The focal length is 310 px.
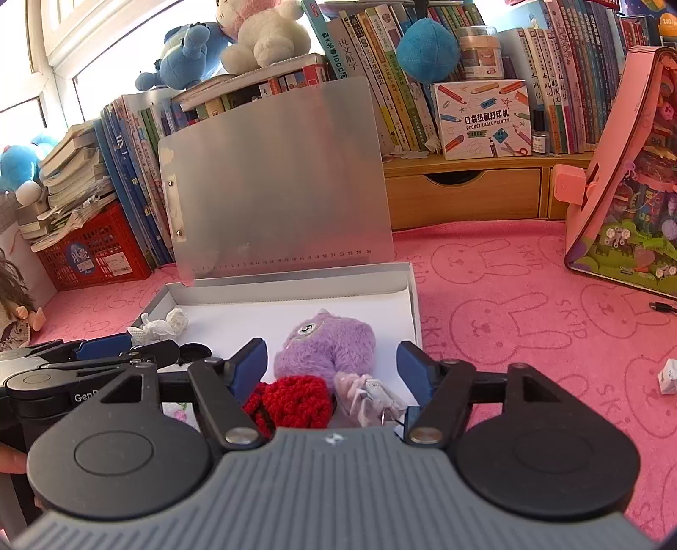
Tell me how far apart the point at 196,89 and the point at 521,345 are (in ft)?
1.59

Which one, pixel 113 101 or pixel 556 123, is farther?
pixel 113 101

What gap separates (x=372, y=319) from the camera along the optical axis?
10.91 inches

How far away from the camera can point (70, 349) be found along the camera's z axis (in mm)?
180

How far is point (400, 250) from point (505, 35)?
1.027 feet

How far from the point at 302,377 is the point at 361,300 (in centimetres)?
13.0

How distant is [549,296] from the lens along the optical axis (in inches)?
9.79

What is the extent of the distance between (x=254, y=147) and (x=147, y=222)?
22.7 cm

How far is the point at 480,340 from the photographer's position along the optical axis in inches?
9.20

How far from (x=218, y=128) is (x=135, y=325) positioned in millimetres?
266

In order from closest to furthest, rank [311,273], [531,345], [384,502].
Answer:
[384,502] → [531,345] → [311,273]

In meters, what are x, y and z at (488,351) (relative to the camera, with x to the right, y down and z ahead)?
(0.121, 0.065, 0.222)

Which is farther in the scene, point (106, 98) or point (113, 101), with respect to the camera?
point (106, 98)

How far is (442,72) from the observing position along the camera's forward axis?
0.30 m

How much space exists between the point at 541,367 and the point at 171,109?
1.723 feet

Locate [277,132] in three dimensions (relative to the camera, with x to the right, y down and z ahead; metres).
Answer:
(-0.069, -0.165, 0.349)

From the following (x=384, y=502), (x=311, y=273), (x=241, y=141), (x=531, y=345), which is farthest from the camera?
(x=241, y=141)

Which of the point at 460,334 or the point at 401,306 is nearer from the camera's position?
the point at 460,334

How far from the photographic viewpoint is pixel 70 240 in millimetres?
462

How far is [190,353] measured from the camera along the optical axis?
0.856ft

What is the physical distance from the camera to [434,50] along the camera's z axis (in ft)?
0.90

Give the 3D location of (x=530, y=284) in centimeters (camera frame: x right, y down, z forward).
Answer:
(19.3, 1.5, 27.0)

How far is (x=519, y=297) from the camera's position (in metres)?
0.26
